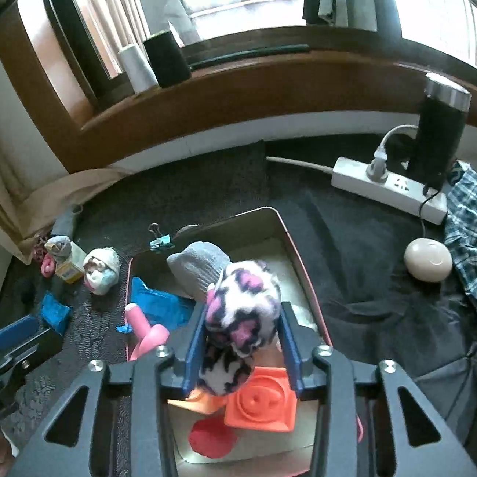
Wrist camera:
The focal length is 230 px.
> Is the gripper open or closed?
The gripper is partly open, with its jaws around a soft spotted item.
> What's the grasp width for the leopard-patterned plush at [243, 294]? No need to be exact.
Roughly 0.03 m.
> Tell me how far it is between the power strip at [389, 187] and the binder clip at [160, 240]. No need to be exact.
Roughly 0.30 m.
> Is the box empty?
No, there are several colorful objects in it.
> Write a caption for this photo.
A gripper holds a fuzzy spotted item over a box of colorful objects on a dark cloth near a window.
